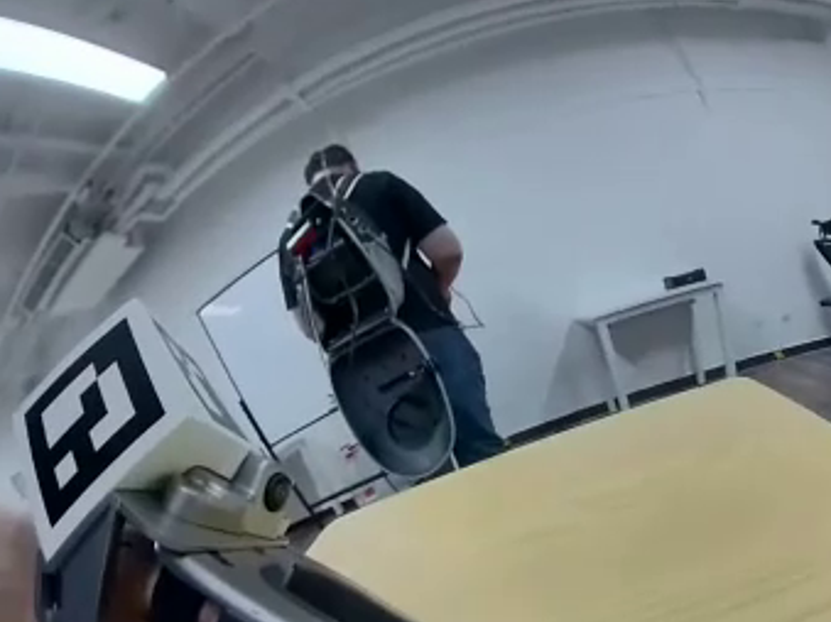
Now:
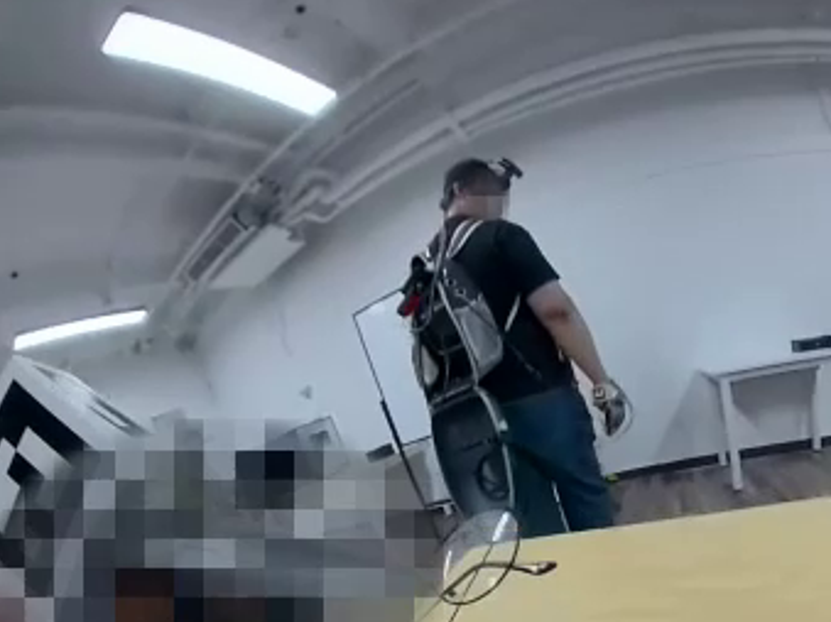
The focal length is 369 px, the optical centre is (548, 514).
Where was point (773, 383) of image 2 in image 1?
[650, 321]
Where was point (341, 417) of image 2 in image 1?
hidden
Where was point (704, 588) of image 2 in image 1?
[603, 493]
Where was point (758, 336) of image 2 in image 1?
[629, 278]
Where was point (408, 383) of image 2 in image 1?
[266, 377]
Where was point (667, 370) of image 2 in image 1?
[543, 323]
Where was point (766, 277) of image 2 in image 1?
[630, 219]
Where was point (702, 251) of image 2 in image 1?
[563, 198]
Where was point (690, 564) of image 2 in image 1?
[580, 472]
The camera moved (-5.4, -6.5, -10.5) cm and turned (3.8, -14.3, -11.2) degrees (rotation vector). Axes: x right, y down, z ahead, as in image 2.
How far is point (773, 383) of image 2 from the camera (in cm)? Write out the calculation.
In image 1: (650, 321)
Lens distortion: too large to triangulate
Depth ≈ 262.0 cm
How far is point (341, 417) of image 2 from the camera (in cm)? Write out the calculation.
In image 1: hidden, so can't triangulate
Depth ≈ 348.5 cm
